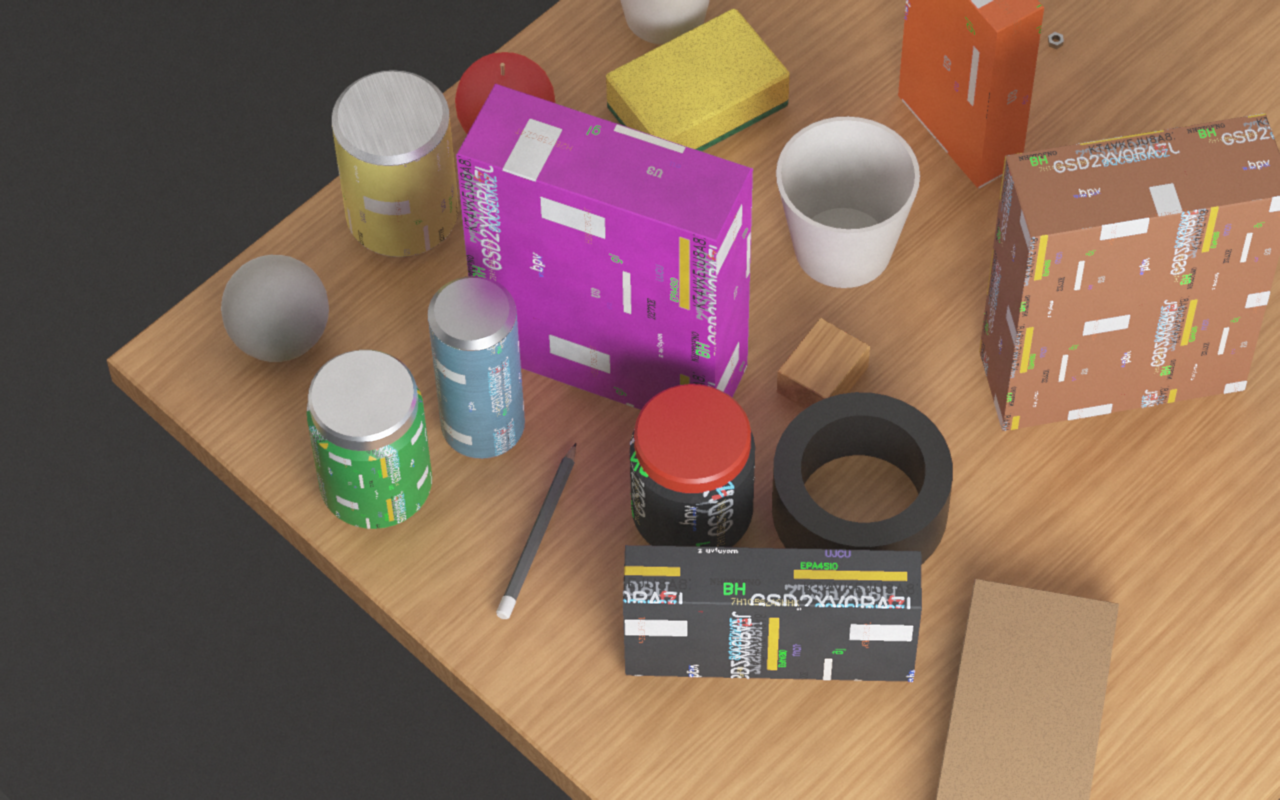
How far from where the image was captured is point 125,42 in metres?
3.262

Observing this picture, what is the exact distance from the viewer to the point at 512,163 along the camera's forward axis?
1.998m

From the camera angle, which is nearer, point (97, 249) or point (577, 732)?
point (577, 732)

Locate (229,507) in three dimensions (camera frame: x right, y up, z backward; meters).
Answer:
(-0.359, -0.094, -2.989)

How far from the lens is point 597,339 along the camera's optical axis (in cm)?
211.1

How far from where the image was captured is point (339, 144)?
2.145 metres

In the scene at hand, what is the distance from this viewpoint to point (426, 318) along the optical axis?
7.217ft

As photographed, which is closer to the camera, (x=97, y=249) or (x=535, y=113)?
(x=535, y=113)

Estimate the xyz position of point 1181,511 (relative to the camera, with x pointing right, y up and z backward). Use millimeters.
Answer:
(335, -69, -2117)

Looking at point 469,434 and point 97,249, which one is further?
point 97,249

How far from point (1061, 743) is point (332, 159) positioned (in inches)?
53.76

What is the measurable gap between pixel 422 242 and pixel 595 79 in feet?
0.595

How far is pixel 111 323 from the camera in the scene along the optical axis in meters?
3.093

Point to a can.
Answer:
(396, 163)

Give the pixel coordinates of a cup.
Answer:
(846, 197)

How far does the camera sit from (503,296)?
204.7 centimetres

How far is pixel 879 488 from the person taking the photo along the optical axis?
6.984 feet

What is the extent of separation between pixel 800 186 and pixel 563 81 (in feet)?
0.650

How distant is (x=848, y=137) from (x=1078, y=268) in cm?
24.0
